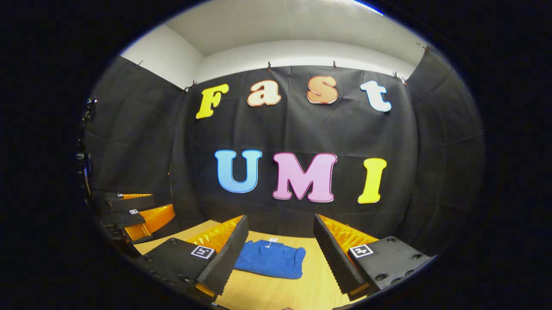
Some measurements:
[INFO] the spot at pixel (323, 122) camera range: 736 millimetres
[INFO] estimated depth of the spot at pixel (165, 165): 762 millimetres
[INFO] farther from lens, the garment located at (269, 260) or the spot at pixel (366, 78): the spot at pixel (366, 78)
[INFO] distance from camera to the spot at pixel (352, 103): 696 millimetres
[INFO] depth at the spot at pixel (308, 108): 759 millimetres
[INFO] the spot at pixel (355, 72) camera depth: 686 millimetres
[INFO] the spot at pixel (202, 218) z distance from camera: 851 millimetres
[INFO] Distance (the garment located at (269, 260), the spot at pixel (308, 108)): 958 millimetres
